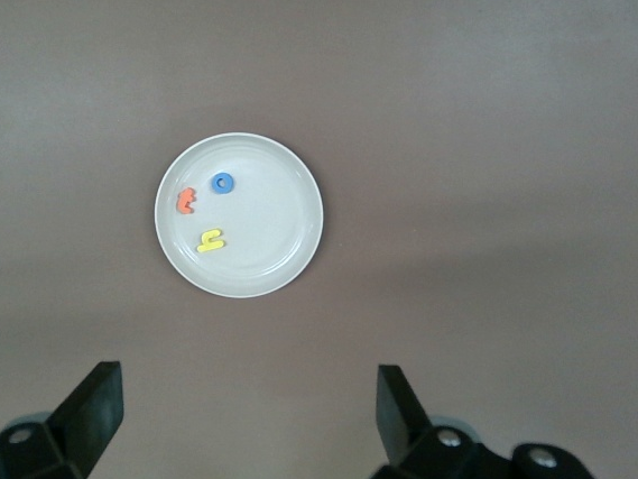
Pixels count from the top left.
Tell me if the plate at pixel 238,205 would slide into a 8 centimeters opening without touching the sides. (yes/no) No
